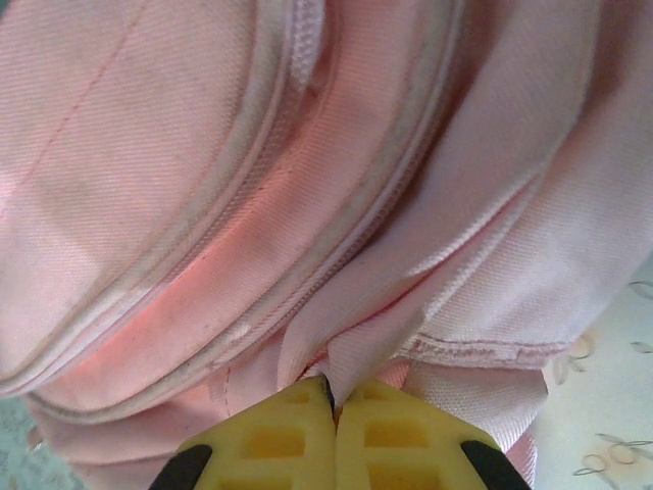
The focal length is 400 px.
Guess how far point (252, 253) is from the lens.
10.7 cm
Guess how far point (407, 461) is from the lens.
5.8 cm
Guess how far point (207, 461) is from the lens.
5.8 cm
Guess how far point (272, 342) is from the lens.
11.8 cm
